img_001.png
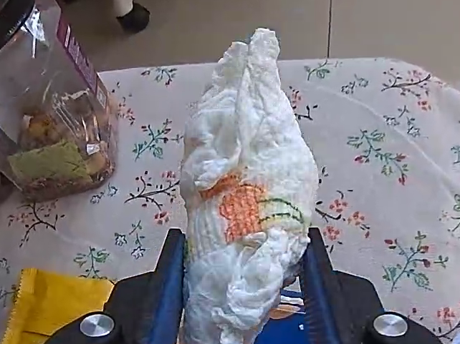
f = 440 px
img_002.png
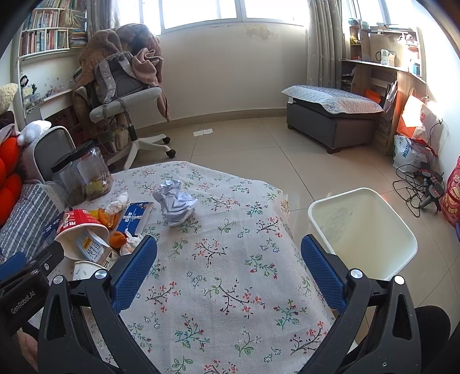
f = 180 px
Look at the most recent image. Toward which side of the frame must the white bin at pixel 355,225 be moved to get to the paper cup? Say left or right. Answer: left
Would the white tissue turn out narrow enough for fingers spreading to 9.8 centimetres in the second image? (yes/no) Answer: Yes.
